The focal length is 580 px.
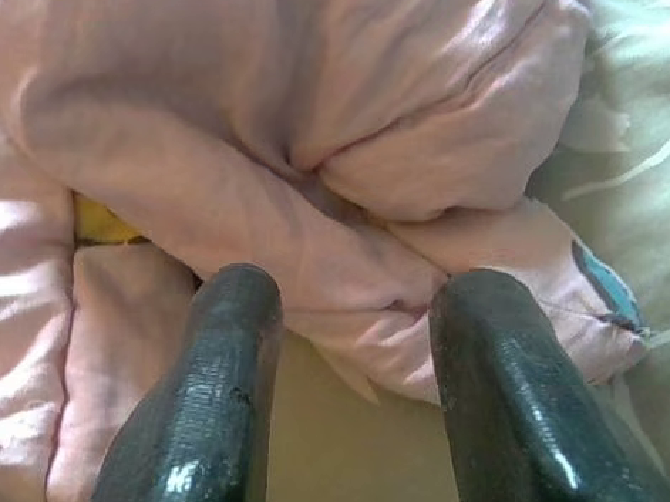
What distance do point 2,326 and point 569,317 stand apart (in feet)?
0.62

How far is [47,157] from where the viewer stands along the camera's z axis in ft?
0.59

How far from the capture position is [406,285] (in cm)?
20.0

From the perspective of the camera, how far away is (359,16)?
17.6cm

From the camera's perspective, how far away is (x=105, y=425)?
0.18 metres

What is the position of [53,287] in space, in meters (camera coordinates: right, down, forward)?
(-0.098, 0.013, 0.195)

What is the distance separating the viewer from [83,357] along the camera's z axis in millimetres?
189

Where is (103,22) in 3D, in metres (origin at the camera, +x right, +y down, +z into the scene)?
(-0.067, -0.066, 0.164)

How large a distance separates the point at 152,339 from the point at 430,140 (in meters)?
0.12

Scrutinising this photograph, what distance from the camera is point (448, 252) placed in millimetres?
204

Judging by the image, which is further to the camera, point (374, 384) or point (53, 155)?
point (374, 384)

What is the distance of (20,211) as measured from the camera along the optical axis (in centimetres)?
19.8

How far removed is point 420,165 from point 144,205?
0.304ft

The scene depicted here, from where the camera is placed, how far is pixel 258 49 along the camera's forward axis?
17.9 centimetres

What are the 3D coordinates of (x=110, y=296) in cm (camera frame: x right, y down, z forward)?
(-8.0, 1.6, 20.1)

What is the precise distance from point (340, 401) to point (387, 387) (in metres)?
0.03

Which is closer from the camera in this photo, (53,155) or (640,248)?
(53,155)

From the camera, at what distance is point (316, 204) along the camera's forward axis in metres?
0.21

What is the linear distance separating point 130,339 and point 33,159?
0.07m

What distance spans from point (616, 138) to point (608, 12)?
0.07 metres

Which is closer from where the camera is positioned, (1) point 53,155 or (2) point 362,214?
(1) point 53,155
